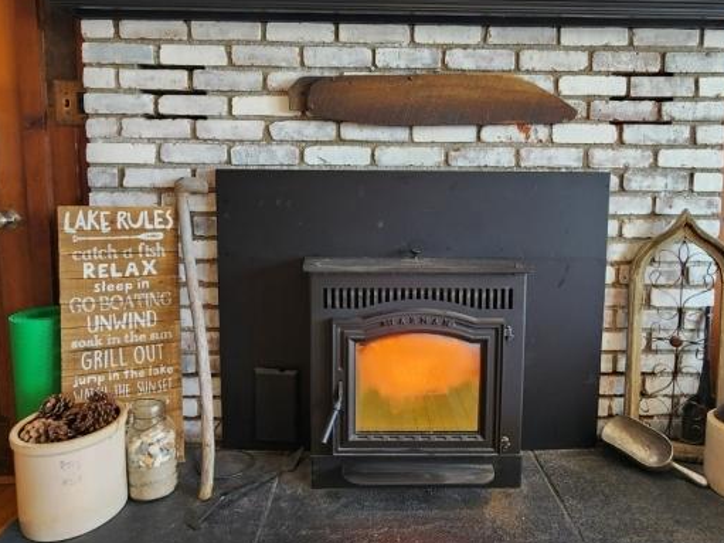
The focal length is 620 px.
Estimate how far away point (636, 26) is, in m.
1.66
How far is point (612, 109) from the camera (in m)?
1.68
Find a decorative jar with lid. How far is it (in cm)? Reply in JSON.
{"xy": [150, 451], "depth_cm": 148.9}
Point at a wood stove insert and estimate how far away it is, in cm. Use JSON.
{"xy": [415, 372], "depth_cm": 153.5}
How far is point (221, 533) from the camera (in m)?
1.38
